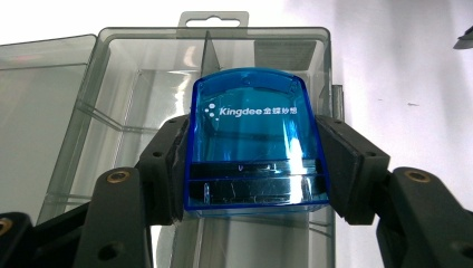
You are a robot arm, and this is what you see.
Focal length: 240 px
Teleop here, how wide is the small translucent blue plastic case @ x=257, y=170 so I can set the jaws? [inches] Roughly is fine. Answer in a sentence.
Width-wise, the small translucent blue plastic case @ x=257, y=170 comes in at 2 inches.

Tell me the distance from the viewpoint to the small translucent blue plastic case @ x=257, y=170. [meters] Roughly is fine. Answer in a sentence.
In camera coordinates, the small translucent blue plastic case @ x=257, y=170 has a depth of 0.09 meters.

